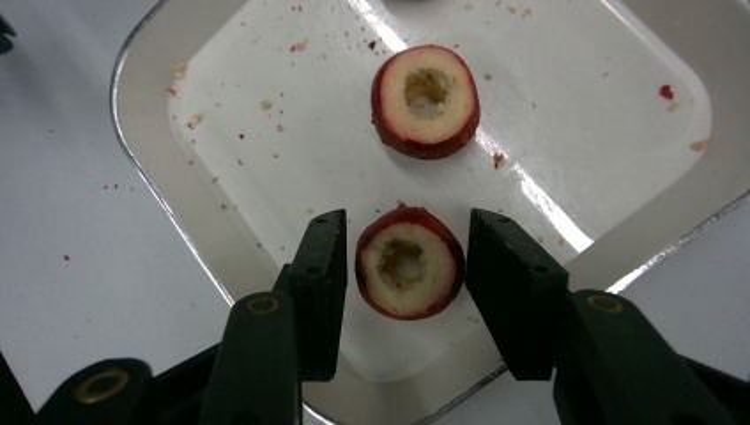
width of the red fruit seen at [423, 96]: 2.7 centimetres.
